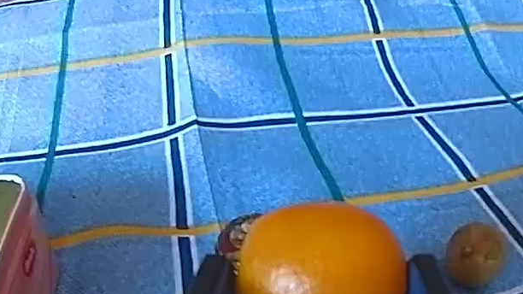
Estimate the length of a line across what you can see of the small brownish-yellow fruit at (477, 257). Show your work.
Real span: about 2.9 cm
Opposite edges: (477, 222), (477, 291)
Span in the image = 291 - 222 = 69 px
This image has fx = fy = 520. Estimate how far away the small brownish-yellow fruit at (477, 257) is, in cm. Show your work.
Depth = focal length * real span / span in the image = 520 * 2.9 / 69 = 21.9 cm
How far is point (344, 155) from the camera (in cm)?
29.6
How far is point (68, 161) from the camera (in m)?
0.28
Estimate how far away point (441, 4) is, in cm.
42.1
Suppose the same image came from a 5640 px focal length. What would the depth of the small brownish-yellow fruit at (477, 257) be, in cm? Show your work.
Depth = focal length * real span / span in the image = 5640 * 2.9 / 69 = 237.0 cm
